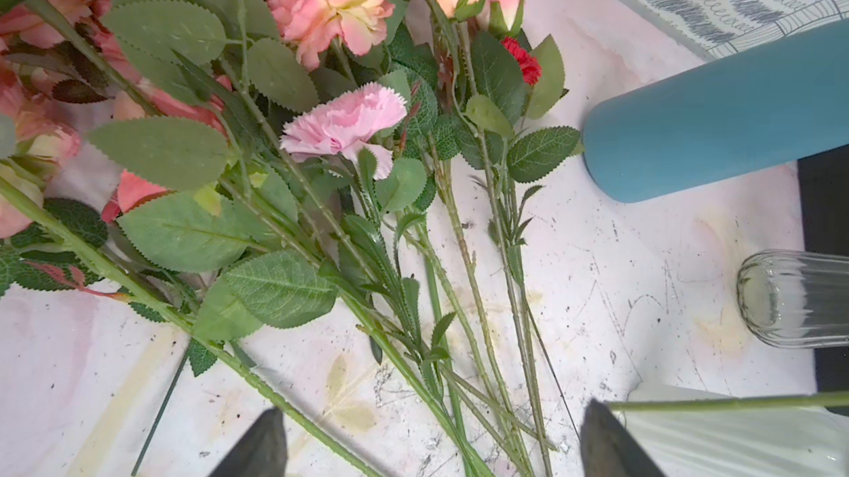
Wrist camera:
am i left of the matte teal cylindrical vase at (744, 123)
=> yep
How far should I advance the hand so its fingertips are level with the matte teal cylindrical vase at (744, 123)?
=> 0.243m
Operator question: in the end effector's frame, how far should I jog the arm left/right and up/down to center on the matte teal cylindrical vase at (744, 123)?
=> right by 0.221m, down by 0.029m
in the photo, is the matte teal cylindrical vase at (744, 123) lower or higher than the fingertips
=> higher
